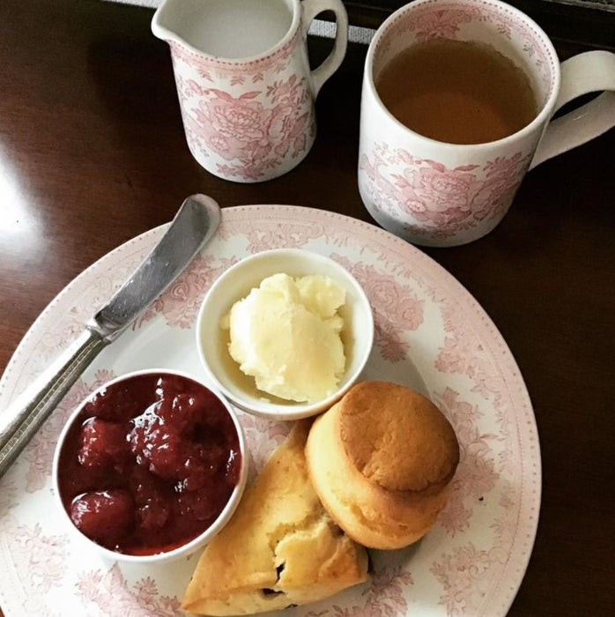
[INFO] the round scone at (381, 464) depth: 447 millimeters
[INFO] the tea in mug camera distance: 519 millimeters
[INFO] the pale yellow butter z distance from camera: 479 millimeters
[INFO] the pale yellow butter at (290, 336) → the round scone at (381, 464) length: 68 millimeters
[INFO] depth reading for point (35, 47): 602 millimeters
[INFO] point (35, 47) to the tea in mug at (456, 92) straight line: 226 millimeters
